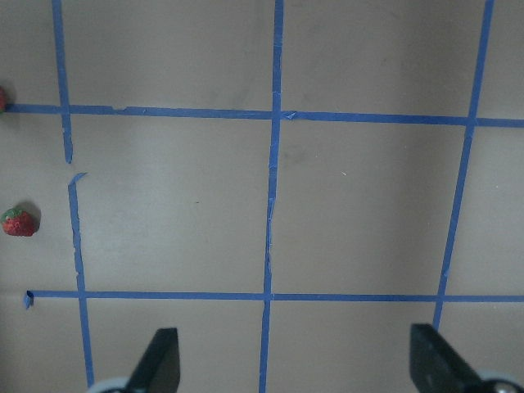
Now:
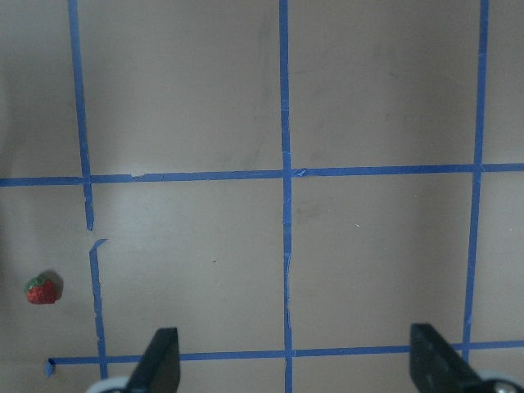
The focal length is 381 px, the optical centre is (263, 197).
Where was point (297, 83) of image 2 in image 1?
[292, 18]
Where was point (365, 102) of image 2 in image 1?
[363, 43]
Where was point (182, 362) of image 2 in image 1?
[161, 300]
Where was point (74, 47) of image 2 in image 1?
out of view
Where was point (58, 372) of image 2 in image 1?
[36, 304]
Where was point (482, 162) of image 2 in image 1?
[476, 116]
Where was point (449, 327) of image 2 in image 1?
[425, 279]
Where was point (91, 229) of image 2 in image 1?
[69, 162]
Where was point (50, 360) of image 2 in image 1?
[28, 292]
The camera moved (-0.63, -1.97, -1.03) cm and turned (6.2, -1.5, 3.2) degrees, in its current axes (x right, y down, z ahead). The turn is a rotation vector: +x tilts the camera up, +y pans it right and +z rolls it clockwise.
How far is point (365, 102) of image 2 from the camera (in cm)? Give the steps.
In image 1: (363, 43)
Lens distortion: small
Corrected for the turn = (363, 43) rotated by (-6.2, 1.5, -3.2) degrees = (362, 83)
Parallax in y = 83 - 102 = -19 px
Pixels from centre = 83 - 197 = -114 px
Depth = (focal length * move down - pixels from centre * move ahead) / parallax = (381 * (-1.97) - (-114) * (-1.03)) / (-19) = (-750.57 - 117.42) / (-19) = -867.99 / (-19) = 45.7 cm
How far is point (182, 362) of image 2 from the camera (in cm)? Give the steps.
In image 1: (161, 300)
Lens distortion: small
Corrected for the turn = (161, 300) rotated by (-6.2, 1.5, -3.2) degrees = (175, 350)
Parallax in y = 350 - 362 = -12 px
Pixels from centre = 350 - 197 = 153 px
Depth = (focal length * move down - pixels from centre * move ahead) / parallax = (381 * (-1.97) - 153 * (-1.03)) / (-12) = (-750.57 - (-157.59)) / (-12) = -592.98 / (-12) = 49.4 cm
